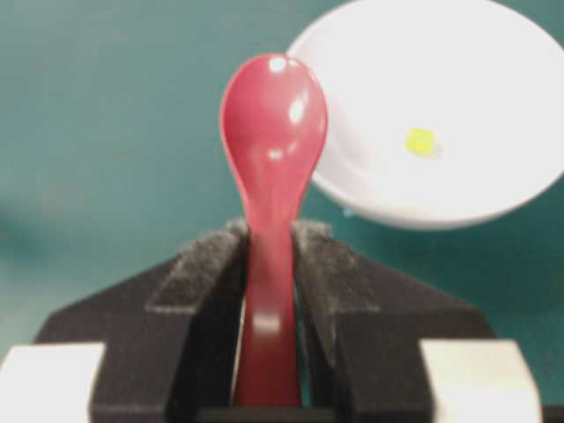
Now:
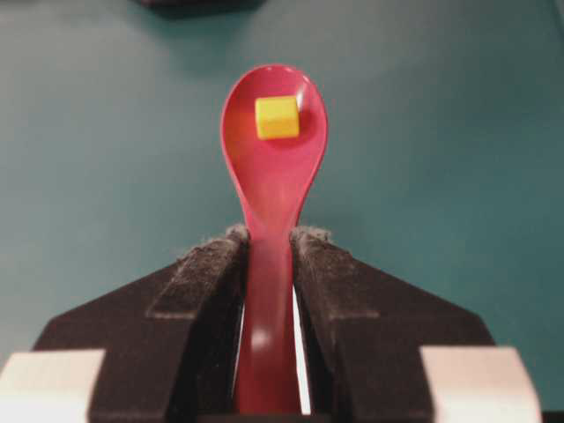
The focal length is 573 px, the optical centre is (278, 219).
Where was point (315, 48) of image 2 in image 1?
out of view
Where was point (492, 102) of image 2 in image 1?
out of view
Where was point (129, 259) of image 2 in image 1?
[263, 49]
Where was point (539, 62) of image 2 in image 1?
out of view
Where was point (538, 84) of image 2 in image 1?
out of view
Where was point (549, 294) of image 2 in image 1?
out of view
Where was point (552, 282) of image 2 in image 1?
out of view
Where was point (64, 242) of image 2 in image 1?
[193, 31]
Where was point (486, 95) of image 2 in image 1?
out of view
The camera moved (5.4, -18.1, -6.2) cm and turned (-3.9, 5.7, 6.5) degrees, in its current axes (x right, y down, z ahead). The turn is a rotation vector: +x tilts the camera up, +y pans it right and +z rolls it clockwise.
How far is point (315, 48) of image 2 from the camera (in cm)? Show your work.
In image 1: out of view, so can't triangulate
Depth ≈ 56.6 cm
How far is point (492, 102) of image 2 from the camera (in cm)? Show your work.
In image 1: out of view, so can't triangulate
Depth ≈ 52.8 cm
